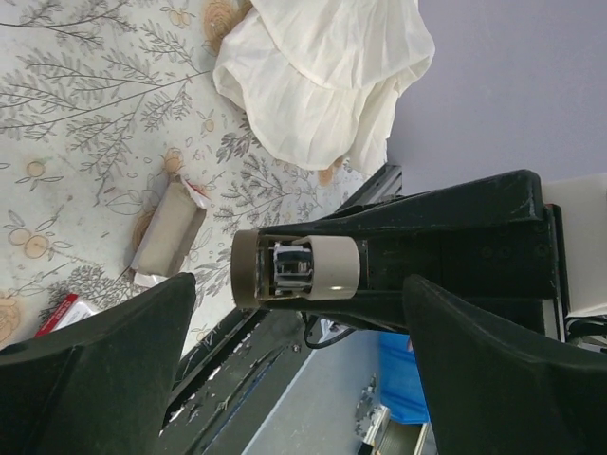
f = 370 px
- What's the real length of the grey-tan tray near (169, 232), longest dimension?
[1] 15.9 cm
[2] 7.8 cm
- 2
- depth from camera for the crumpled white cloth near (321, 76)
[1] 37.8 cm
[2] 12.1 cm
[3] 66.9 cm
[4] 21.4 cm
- 1
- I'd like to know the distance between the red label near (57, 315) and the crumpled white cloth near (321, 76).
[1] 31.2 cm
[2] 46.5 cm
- 1
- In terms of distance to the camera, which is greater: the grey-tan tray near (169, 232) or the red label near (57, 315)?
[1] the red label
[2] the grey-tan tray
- 2
